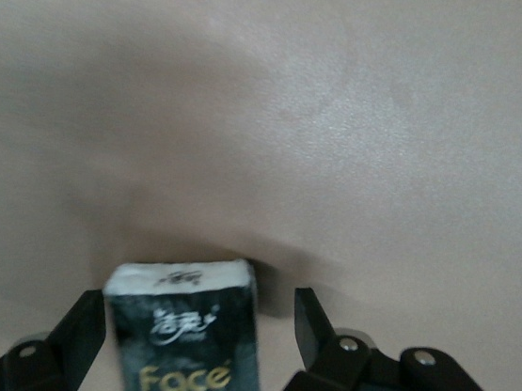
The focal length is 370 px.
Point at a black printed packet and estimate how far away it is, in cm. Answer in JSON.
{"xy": [181, 327], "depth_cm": 12.2}
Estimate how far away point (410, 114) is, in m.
0.138
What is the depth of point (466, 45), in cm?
13.4
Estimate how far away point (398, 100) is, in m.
0.137
